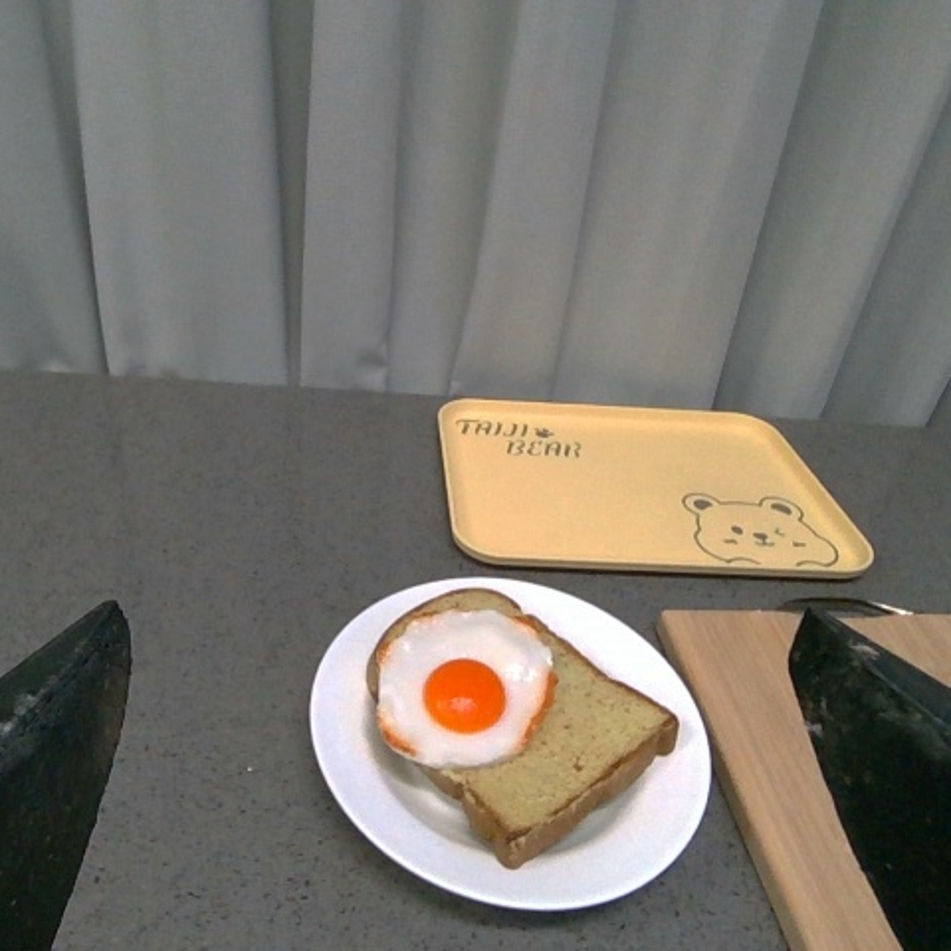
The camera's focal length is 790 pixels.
Approach-axis distance from fingertips to the plate at column 631, row 841, please.
(1) 27.7 centimetres
(2) 93.1 centimetres
(3) 50.8 centimetres
(4) 15.1 centimetres
-> (4) 15.1 centimetres
What is the lateral distance, with direction, from the gripper tips to the plate at column 631, row 841?
(1) right: 10.5 centimetres
(2) left: 10.5 centimetres
-> (1) right: 10.5 centimetres
Up or down in my own frame, to aim at the plate at column 631, row 841?
(1) up
(2) down
-> (2) down
